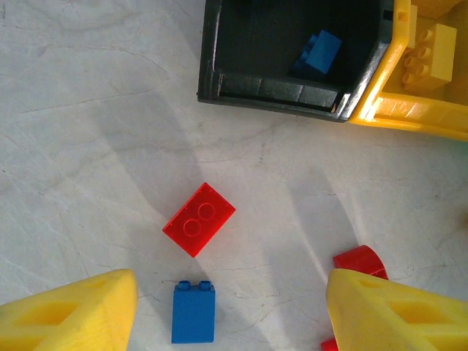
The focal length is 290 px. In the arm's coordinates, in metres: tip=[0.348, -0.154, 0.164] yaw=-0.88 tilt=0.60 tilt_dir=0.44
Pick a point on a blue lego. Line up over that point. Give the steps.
Blue lego: at (194, 300)
Where the gripper would land: (203, 244)
Gap right in the image ≈ -0.006 m
Gap up in the image ≈ -0.042 m
Image right, in the arm's axes = (cos(yaw), sin(yaw)) = (cos(-0.88), sin(-0.88)) = (0.637, -0.771)
Image up, in the arm's axes = (-sin(yaw), cos(yaw)) = (0.771, 0.637)
Move = gap right · image right + gap up · image up = -0.006 · (0.637, -0.771) + (-0.042) · (0.771, 0.637) = (-0.036, -0.022) m
Target = tip + move = (0.348, -0.154) + (-0.036, -0.022) = (0.312, -0.176) m
Distance to move = √((-0.036)² + (-0.022)²) = 0.042 m
Lined up already (within 0.02 m)? 0.042 ≥ 0.02, so no
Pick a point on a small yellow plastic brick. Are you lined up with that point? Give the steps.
Small yellow plastic brick: at (429, 62)
Where the gripper would land: (203, 244)
Gap right in the image ≈ 0.186 m
Gap up in the image ≈ 0.147 m
Image right, in the arm's axes = (cos(yaw), sin(yaw)) = (cos(-0.88), sin(-0.88)) = (0.637, -0.771)
Image up, in the arm's axes = (-sin(yaw), cos(yaw)) = (0.771, 0.637)
Move = gap right · image right + gap up · image up = 0.186 · (0.637, -0.771) + 0.147 · (0.771, 0.637) = (0.232, -0.050) m
Target = tip + move = (0.348, -0.154) + (0.232, -0.050) = (0.580, -0.204) m
Distance to move = √(0.232² + (-0.050)²) = 0.237 m
Lined up (within 0.02 m)? 0.237 ≥ 0.02, so no
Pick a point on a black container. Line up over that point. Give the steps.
Black container: at (256, 39)
Where the gripper would land: (203, 244)
Gap right in the image ≈ 0.047 m
Gap up in the image ≈ 0.174 m
Image right, in the arm's axes = (cos(yaw), sin(yaw)) = (cos(-0.88), sin(-0.88)) = (0.637, -0.771)
Image up, in the arm's axes = (-sin(yaw), cos(yaw)) = (0.771, 0.637)
Move = gap right · image right + gap up · image up = 0.047 · (0.637, -0.771) + 0.174 · (0.771, 0.637) = (0.164, 0.075) m
Target = tip + move = (0.348, -0.154) + (0.164, 0.075) = (0.512, -0.079) m
Distance to move = √(0.164² + 0.075²) = 0.180 m
Lined up already (within 0.02 m)? 0.180 ≥ 0.02, so no
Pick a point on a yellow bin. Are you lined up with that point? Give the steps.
Yellow bin: at (436, 111)
Where the gripper would land: (203, 244)
Gap right in the image ≈ 0.180 m
Gap up in the image ≈ 0.102 m
Image right, in the arm's axes = (cos(yaw), sin(yaw)) = (cos(-0.88), sin(-0.88)) = (0.637, -0.771)
Image up, in the arm's axes = (-sin(yaw), cos(yaw)) = (0.771, 0.637)
Move = gap right · image right + gap up · image up = 0.180 · (0.637, -0.771) + 0.102 · (0.771, 0.637) = (0.193, -0.074) m
Target = tip + move = (0.348, -0.154) + (0.193, -0.074) = (0.541, -0.228) m
Distance to move = √(0.193² + (-0.074)²) = 0.207 m
Lined up (within 0.02 m)? 0.207 ≥ 0.02, so no
